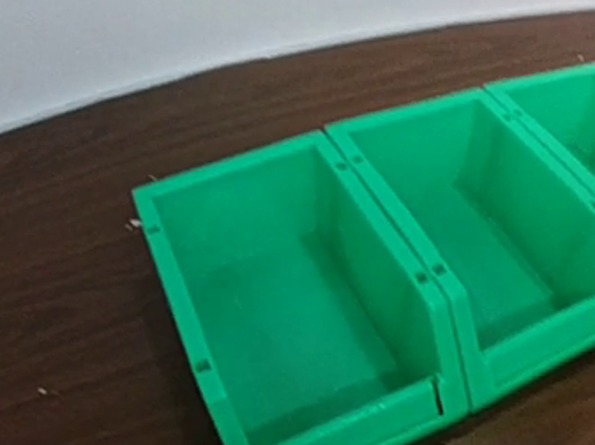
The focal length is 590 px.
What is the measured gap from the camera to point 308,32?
59.8 cm

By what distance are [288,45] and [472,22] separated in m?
0.21

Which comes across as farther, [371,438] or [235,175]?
[235,175]

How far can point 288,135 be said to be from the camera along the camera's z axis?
48.6 centimetres

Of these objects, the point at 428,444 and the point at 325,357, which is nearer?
the point at 428,444

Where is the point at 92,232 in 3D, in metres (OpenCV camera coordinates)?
(-0.150, 0.005, 0.419)

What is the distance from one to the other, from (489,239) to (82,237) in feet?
0.96

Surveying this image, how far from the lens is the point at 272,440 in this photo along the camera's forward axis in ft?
1.00

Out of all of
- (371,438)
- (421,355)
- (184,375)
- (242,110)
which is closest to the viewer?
(371,438)

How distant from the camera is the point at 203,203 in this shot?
34.8cm

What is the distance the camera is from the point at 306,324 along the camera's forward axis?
1.171ft

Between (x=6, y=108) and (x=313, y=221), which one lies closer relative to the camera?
(x=313, y=221)

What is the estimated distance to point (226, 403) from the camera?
24.6 cm

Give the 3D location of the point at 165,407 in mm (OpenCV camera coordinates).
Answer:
(-77, 105, 323)

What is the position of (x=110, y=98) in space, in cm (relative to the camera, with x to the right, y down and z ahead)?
(-17.8, -12.0, 54.0)

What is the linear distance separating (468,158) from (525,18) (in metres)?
0.32

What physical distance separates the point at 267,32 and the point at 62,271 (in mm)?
322

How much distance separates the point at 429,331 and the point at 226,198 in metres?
0.14

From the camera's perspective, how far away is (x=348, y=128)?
36.0cm

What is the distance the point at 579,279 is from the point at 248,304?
20.7 centimetres

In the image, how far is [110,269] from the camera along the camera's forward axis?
395 mm

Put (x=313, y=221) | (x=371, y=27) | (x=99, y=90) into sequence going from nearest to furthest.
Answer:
(x=313, y=221), (x=99, y=90), (x=371, y=27)

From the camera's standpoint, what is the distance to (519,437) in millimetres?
301
